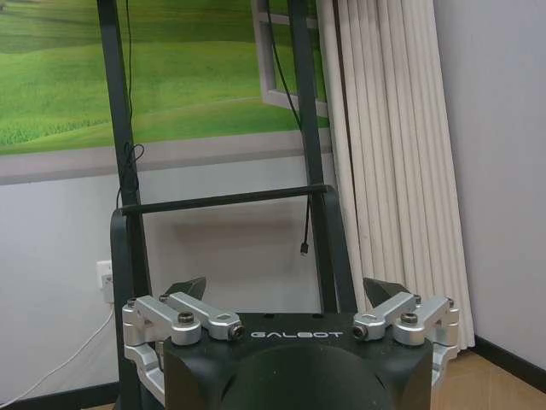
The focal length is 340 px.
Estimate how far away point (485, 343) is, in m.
1.03
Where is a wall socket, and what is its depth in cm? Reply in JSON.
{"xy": [105, 278], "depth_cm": 99.4}
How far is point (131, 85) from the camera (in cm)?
100.9
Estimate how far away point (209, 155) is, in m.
1.05
